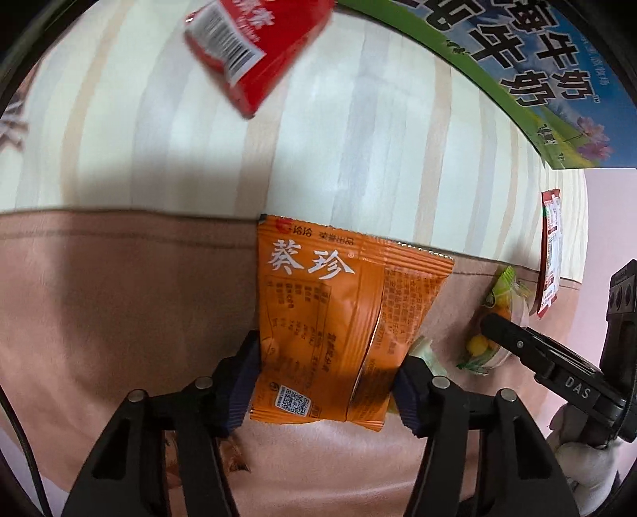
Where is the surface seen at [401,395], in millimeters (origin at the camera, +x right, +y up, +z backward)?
(31, -49, -81)

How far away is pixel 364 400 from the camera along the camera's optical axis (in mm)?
92

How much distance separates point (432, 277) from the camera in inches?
3.23

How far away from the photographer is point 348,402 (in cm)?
9.3

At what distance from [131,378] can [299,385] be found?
0.285 feet

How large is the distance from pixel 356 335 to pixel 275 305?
32 millimetres

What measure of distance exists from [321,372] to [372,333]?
0.03m

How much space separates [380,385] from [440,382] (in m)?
0.03

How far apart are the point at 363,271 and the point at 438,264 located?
0.092 ft

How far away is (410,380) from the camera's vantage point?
0.261 feet

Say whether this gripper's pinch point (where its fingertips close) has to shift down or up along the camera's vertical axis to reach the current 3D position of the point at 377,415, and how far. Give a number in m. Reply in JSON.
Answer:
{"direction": "down", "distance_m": 0.032}

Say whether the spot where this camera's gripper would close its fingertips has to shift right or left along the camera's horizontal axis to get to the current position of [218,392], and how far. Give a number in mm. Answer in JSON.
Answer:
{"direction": "left", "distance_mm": 33}

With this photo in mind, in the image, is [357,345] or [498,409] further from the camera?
[357,345]

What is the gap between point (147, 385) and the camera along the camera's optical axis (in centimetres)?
9.1

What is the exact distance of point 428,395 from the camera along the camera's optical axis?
0.07 meters

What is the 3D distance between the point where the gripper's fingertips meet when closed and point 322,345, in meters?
0.04

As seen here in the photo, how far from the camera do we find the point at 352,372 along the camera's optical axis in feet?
0.29

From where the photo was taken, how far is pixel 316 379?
0.302 feet

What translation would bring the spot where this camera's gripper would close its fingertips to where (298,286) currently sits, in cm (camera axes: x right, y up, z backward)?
(-0.8, 2.9, 4.5)

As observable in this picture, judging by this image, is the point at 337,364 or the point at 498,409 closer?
the point at 498,409

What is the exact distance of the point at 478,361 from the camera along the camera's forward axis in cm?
16.5

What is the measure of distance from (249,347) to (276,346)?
1.1cm

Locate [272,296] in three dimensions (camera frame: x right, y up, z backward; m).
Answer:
(-0.018, -0.010, -0.088)

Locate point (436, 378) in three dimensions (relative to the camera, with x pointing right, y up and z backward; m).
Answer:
(0.042, -0.040, -0.076)
